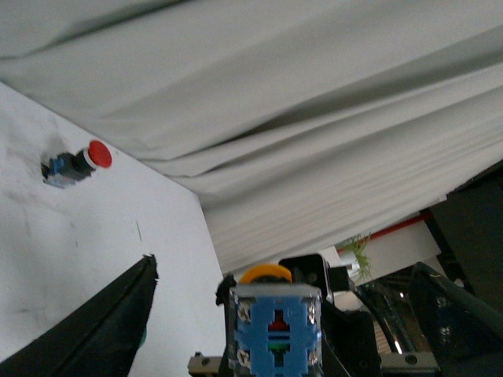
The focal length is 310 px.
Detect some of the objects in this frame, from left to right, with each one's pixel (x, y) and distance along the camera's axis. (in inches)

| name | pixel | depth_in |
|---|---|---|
| red emergency stop button | [97, 151] | 15.1 |
| blue electrical switch block | [274, 330] | 3.8 |
| white curtain | [295, 126] | 26.1 |

